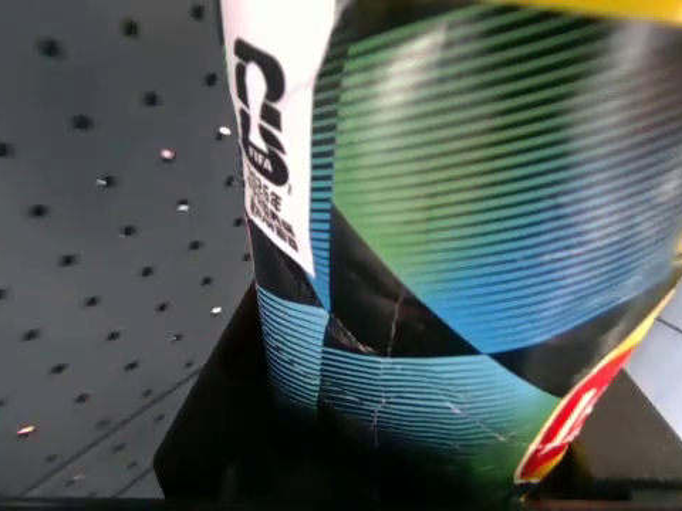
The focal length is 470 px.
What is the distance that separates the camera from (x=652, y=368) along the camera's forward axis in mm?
322

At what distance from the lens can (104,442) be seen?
0.236 metres

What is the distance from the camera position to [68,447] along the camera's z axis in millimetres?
223

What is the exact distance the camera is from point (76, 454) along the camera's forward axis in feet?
0.740

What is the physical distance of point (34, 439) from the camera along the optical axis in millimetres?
210
